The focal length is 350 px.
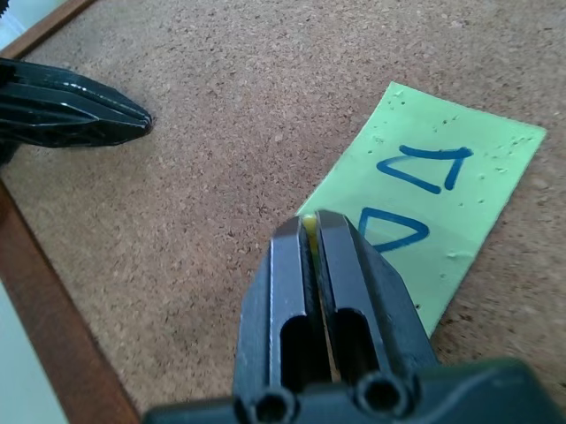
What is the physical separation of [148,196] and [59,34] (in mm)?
148

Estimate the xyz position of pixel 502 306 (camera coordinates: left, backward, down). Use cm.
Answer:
(-6.2, -9.6, 2.6)

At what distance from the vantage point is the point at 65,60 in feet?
0.639

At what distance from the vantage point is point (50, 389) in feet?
0.373

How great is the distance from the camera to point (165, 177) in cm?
14.1

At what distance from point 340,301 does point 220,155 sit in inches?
3.61

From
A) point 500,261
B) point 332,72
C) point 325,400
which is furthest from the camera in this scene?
point 332,72

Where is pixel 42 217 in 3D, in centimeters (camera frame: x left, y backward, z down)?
(10.0, -14.6, 0.2)

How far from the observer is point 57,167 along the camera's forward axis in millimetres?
157

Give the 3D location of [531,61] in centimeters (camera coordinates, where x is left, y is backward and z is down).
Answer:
(-9.4, -12.8, -5.6)

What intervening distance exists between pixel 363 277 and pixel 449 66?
10.8 centimetres

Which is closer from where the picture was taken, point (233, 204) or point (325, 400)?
point (325, 400)

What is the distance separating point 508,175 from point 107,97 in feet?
0.511

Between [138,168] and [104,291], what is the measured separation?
0.170 feet

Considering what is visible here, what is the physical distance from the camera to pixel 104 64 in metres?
0.184

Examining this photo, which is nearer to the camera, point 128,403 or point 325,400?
point 325,400

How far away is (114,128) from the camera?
0.148 m

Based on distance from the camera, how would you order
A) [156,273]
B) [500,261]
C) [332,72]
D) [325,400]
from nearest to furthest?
[325,400] → [500,261] → [156,273] → [332,72]

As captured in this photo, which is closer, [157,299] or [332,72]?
[157,299]

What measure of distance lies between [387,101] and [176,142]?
0.088 m

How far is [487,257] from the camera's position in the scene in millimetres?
102

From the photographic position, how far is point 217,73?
0.161 meters

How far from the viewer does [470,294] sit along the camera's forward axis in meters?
0.099
